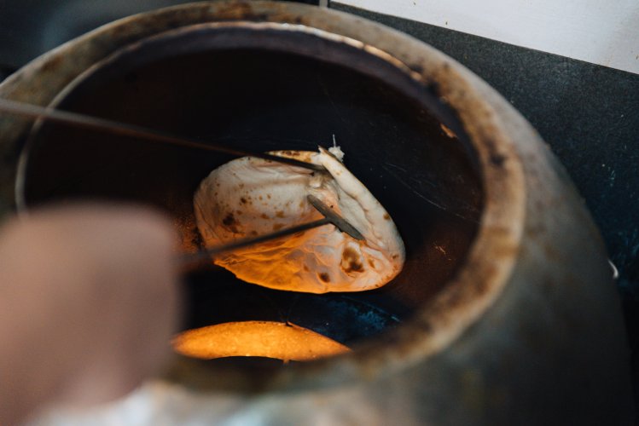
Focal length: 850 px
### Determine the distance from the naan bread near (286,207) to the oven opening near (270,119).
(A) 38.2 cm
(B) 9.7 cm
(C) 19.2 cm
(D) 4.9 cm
B

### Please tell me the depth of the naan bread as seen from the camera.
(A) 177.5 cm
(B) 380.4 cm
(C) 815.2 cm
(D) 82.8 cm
D

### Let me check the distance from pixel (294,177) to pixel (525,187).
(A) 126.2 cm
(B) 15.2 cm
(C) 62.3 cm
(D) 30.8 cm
D

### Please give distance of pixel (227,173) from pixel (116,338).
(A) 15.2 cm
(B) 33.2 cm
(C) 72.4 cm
B

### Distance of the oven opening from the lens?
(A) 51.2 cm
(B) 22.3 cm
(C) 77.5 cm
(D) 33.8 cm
C

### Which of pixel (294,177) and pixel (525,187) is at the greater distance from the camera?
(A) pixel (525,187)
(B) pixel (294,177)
B

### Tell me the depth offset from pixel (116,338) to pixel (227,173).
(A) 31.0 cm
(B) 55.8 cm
A

